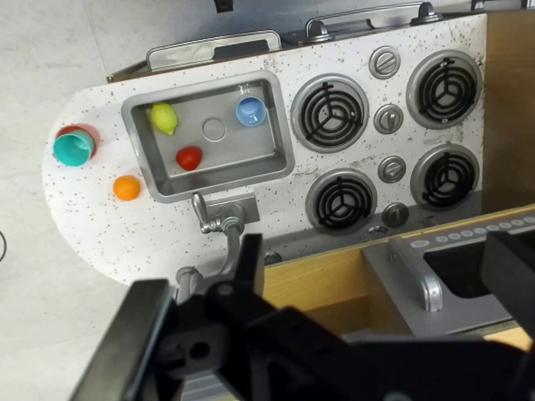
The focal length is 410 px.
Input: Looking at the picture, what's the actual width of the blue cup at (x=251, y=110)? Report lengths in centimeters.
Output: 5 centimeters
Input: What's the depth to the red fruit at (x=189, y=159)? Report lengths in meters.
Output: 0.71 meters
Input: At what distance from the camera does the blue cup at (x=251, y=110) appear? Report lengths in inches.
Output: 26 inches
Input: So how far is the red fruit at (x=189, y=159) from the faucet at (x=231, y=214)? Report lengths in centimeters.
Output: 13 centimeters
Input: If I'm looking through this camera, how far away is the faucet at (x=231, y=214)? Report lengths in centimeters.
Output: 67 centimeters
